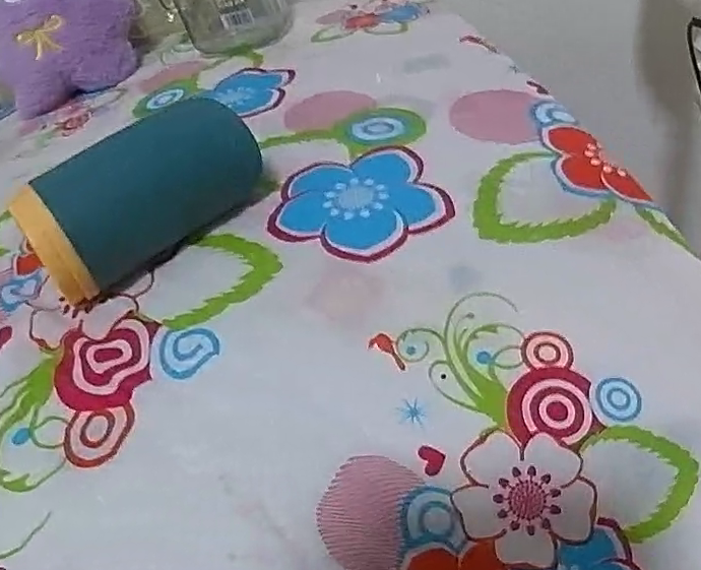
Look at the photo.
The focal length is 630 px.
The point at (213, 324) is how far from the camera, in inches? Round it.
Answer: 9
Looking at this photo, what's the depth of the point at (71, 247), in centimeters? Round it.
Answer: 23
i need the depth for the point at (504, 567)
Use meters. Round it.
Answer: 0.14
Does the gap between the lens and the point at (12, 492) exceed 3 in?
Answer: yes
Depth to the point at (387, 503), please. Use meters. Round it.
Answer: 0.16
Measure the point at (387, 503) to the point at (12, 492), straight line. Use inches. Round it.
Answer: 5
